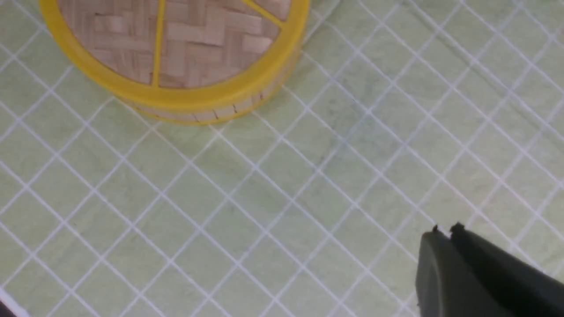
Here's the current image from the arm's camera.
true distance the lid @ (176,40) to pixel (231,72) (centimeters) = 5
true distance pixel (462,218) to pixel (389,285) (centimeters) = 10
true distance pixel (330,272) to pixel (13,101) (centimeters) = 35
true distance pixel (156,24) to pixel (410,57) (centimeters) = 25
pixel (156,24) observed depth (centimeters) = 34
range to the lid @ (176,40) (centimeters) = 34
